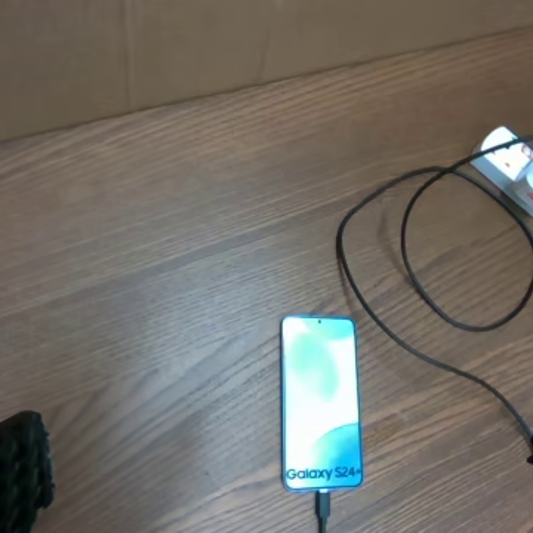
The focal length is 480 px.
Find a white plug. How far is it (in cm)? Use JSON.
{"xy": [526, 175], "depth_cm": 54.4}
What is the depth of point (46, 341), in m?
0.420
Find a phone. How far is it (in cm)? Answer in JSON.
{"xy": [322, 453], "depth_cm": 44.3}
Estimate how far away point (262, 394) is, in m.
0.453
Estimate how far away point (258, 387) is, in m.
0.454
